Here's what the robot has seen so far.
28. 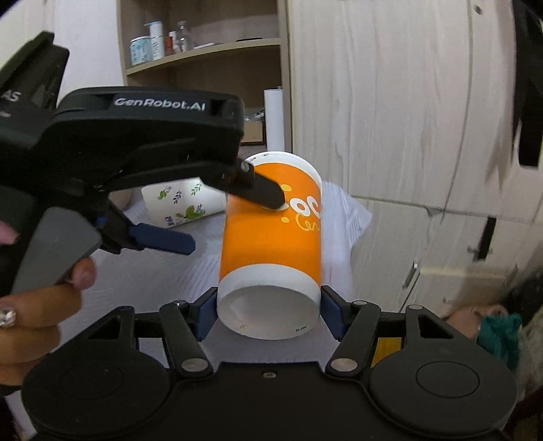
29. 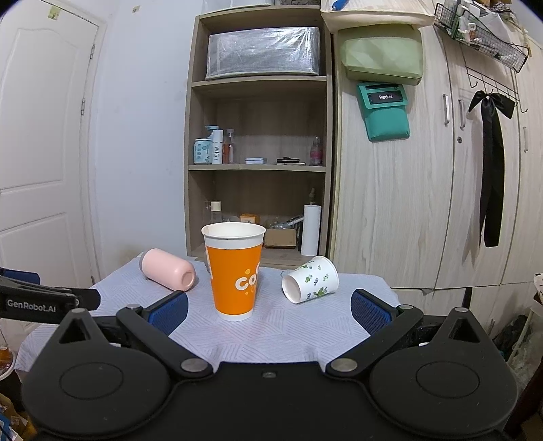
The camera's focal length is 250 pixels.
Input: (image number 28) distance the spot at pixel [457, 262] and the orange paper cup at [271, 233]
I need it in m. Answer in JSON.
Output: {"result_m": 0.734}
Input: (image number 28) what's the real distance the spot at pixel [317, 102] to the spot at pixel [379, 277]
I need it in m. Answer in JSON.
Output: {"result_m": 0.510}
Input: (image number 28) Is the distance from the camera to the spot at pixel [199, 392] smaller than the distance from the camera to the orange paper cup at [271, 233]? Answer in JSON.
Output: {"result": true}
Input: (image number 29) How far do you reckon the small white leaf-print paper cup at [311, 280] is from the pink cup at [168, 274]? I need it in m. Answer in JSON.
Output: {"result_m": 0.245}
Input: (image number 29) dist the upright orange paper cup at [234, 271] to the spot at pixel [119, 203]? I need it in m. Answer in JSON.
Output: {"result_m": 1.261}
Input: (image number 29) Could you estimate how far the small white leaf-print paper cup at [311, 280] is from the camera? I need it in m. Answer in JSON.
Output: {"result_m": 0.404}
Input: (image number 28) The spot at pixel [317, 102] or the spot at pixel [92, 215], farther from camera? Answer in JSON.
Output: {"result": "spot at pixel [317, 102]"}
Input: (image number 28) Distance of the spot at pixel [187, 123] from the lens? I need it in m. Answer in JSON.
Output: {"result_m": 0.077}
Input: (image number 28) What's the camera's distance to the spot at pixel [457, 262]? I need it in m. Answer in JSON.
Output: {"result_m": 0.595}
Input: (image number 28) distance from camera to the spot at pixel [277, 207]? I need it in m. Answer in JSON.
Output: {"result_m": 0.131}
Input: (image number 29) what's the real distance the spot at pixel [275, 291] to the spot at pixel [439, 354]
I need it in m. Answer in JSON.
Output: {"result_m": 0.407}
